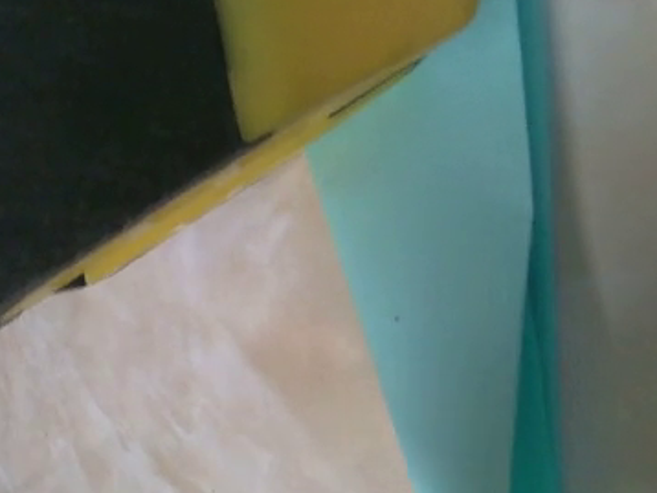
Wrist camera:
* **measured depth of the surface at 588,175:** 95mm
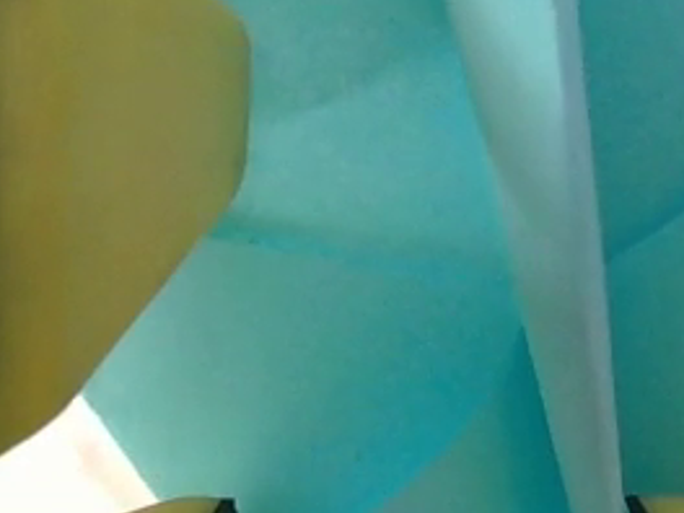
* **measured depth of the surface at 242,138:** 86mm
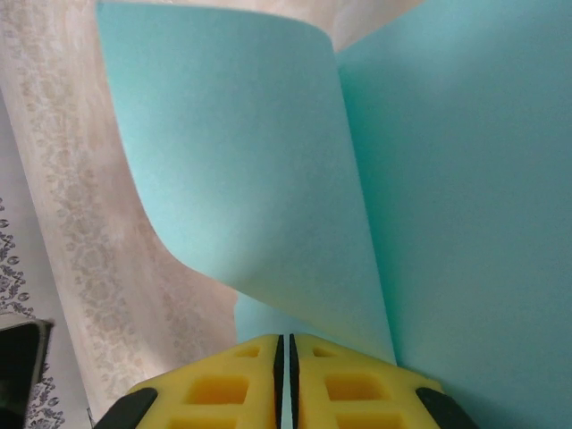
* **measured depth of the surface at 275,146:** 62mm
